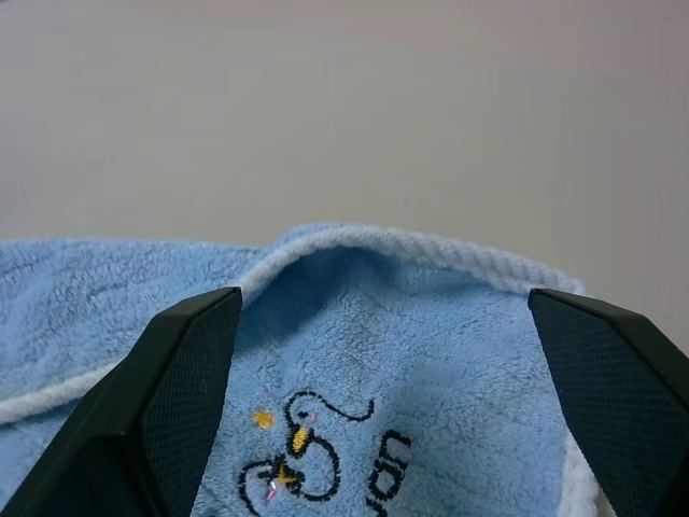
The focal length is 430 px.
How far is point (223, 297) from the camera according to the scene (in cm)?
9.2

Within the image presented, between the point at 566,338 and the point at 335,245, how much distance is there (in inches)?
3.47

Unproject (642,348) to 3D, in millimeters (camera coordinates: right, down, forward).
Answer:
(48, 14, 67)

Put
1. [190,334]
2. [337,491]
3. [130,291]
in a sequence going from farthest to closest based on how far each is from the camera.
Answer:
[130,291] > [337,491] > [190,334]

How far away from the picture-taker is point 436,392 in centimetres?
13.7

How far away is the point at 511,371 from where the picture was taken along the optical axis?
0.138 m

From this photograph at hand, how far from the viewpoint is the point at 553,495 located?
0.373 feet

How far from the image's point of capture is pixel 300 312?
0.160 metres

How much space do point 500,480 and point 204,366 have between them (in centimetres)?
9.3

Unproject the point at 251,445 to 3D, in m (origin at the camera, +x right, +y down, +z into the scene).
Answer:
(-0.028, 0.060, 0.135)

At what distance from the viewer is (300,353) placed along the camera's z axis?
0.496 feet

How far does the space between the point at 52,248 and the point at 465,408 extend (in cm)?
18.1

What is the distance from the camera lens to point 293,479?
12.9cm

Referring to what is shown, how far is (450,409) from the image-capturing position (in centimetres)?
13.2

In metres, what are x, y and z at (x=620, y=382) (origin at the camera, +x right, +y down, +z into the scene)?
(0.046, 0.021, 0.069)

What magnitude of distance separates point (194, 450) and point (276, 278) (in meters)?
0.094

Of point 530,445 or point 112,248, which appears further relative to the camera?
point 112,248

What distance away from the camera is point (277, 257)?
157 mm

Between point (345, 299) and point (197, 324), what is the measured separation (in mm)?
87

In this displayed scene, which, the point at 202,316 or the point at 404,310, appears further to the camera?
the point at 404,310

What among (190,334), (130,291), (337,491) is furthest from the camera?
(130,291)

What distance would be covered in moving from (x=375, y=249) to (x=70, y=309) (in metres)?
0.125

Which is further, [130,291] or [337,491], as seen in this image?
[130,291]
